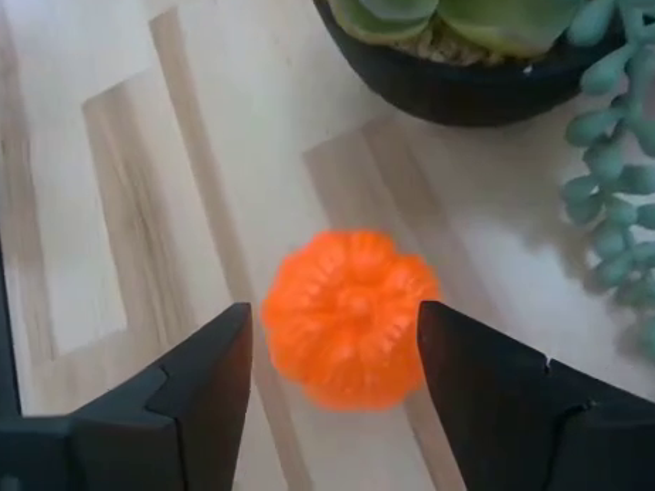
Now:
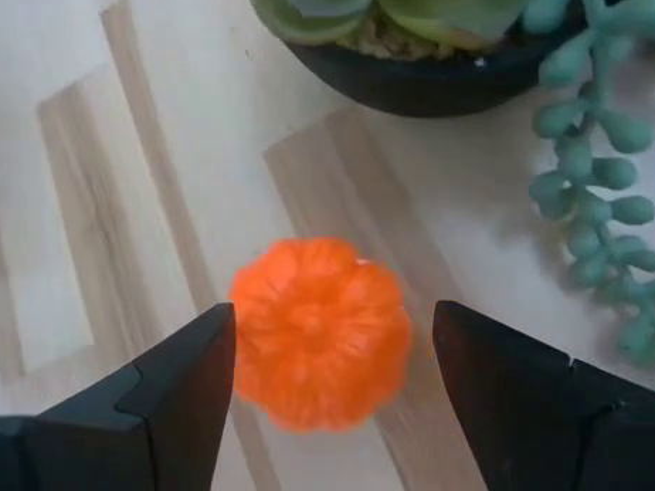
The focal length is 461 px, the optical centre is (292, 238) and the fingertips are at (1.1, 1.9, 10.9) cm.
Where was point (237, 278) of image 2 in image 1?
[283, 263]
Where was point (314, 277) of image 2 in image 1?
[359, 263]
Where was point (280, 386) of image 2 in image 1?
[325, 363]
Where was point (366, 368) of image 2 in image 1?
[405, 349]
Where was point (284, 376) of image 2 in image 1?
[330, 353]
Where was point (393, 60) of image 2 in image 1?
[447, 64]
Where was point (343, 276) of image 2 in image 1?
[387, 264]
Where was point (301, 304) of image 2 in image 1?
[348, 287]
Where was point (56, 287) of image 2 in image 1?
[92, 274]
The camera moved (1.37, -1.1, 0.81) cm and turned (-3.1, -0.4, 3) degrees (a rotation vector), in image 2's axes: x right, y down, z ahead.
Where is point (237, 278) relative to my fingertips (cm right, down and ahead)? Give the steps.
Match in image 1: (283, 263)
Lens distortion: small
Corrected for the turn = (283, 263) rotated by (3.1, 0.4, -3) degrees = (287, 238)
Shift in x = 287 − 237 = 50 px
Pixels from centre = 287 − 292 = -5 px
Depth = (focal length × move right − pixels from centre × move ahead) ÷ shift = (461 × 1.37 − (-5) × 0.81) ÷ 50 = (631.57 − (-4.05)) ÷ 50 = 635.62 ÷ 50 = 12.7 cm
Right of the camera = (x − centre x) × depth ÷ focal length = (237 − 292) × 12.7 ÷ 461 = -1.5 cm
Down from the camera = (y − centre y) × depth ÷ focal length = (278 − 238) × 12.7 ÷ 461 = 1.1 cm
From the fingertips = (right, down, depth) − fingertips = (-1.5, 1.1, 12.7) − (1.1, 1.9, 10.9) = (-2.6, -0.8, 1.8) cm
Between the fingers? no
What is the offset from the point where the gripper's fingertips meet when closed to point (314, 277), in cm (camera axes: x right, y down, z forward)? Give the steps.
Match in image 1: (359, 263)
Lens distortion: small
Corrected for the turn = (359, 263) rotated by (3.1, 0.4, -3) degrees = (363, 234)
Shift in x = 363 − 314 = 49 px
Pixels from centre = 363 − 292 = 71 px
Depth = (focal length × move right − pixels from centre × move ahead) ÷ shift = (461 × 1.37 − 71 × 0.81) ÷ 49 = (631.57 − 57.51) ÷ 49 = 574.06 ÷ 49 = 11.7 cm
Right of the camera = (x − centre x) × depth ÷ focal length = (314 − 292) × 11.7 ÷ 461 = 0.6 cm
Down from the camera = (y − centre y) × depth ÷ focal length = (277 − 238) × 11.7 ÷ 461 = 1.0 cm
From the fingertips = (right, down, depth) − fingertips = (0.6, 1.0, 11.7) − (1.1, 1.9, 10.9) = (-0.5, -0.9, 0.8) cm
Between the fingers? maybe
